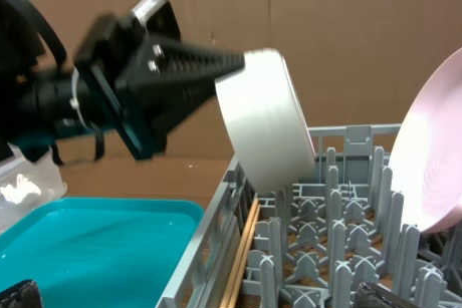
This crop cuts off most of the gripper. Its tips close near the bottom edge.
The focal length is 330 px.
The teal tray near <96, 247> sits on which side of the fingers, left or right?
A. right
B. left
B

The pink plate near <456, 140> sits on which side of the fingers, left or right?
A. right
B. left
A

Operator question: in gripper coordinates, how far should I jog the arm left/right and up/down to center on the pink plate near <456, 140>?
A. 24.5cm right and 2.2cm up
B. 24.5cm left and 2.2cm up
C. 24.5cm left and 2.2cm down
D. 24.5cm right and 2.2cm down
D

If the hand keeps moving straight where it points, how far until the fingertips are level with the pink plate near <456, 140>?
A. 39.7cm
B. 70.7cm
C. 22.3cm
C

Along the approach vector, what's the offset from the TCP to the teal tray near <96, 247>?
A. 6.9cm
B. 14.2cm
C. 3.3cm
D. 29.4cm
D

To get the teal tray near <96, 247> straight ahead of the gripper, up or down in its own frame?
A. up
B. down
B

